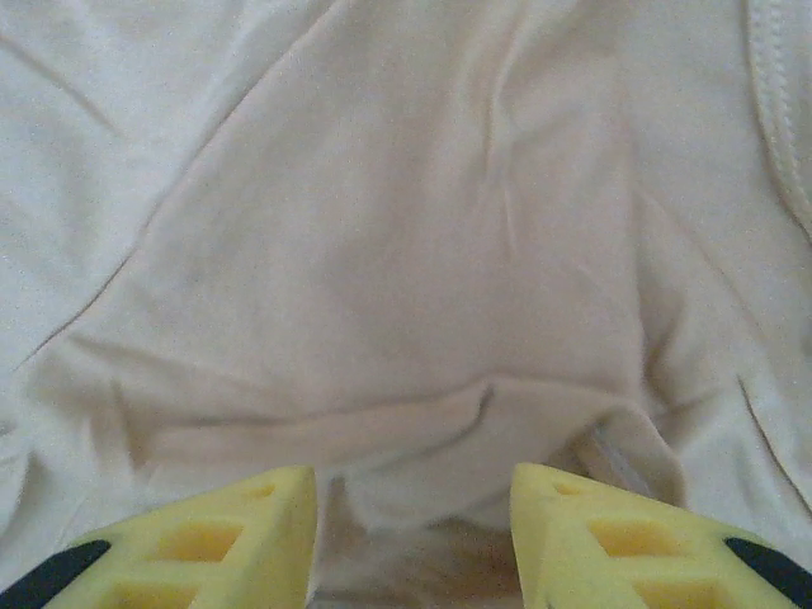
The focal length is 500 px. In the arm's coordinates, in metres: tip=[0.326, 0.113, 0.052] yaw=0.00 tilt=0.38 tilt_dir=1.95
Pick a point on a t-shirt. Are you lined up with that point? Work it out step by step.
T-shirt: pixel (420, 419)
Spot straight below the gripper: (433, 419)
Gap right in the image: about -0.004 m
Gap up in the image: about 0.000 m
Image right, in the arm's axes = (cos(yaw), sin(yaw)) = (cos(0.00), sin(0.00)) = (1.000, 0.000)
Image up, in the arm's axes = (-sin(yaw), cos(yaw)) = (0.000, 1.000)
Move = gap right * image right + gap up * image up = -0.004 * (1.000, 0.000) + 0.000 * (0.000, 1.000) = (-0.004, 0.000) m
New position = tip + move = (0.326, 0.113) + (-0.004, 0.000) = (0.322, 0.113) m
Length of the move = sqrt((-0.004)^2 + 0.000^2) = 0.004 m
Lined up (within 0.02 m)? 0.004 < 0.02, so yes
